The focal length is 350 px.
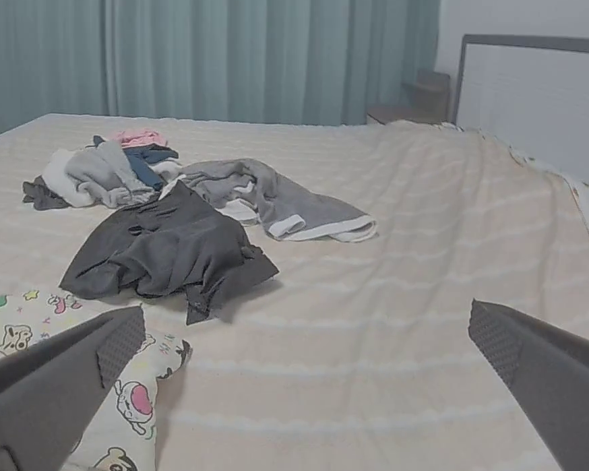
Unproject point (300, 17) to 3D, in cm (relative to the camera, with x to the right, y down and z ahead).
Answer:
(3.1, -103.9, 146.1)

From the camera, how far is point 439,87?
152.5 cm

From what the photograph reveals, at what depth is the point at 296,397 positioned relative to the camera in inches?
15.28

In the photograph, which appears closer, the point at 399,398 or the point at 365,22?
the point at 399,398

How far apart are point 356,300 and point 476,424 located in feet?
0.775

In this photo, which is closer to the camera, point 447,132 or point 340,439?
point 340,439

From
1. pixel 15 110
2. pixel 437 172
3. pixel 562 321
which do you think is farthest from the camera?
pixel 15 110

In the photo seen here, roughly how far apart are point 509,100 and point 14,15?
2.423 m

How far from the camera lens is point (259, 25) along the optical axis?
1.471 meters

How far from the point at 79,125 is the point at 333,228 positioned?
1.235 metres

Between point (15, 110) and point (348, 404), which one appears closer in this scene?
point (348, 404)

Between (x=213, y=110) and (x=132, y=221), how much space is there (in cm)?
121.5

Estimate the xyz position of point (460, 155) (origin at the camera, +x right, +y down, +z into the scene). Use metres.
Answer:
(0.453, -0.197, 0.876)

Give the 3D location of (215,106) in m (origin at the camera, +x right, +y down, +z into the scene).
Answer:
(-0.410, -0.648, 1.682)

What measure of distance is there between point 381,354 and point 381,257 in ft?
0.703

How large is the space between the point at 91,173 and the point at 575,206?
104.5 cm

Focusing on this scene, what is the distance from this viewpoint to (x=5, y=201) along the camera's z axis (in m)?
0.682

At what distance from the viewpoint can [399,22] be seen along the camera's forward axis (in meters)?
1.543

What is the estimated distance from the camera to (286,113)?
68.37 inches

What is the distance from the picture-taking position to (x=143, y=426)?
11.83 inches

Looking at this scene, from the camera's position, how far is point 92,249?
1.899 feet

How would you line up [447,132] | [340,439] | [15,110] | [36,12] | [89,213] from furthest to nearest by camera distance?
[15,110], [36,12], [447,132], [89,213], [340,439]

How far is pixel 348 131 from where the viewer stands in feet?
4.476
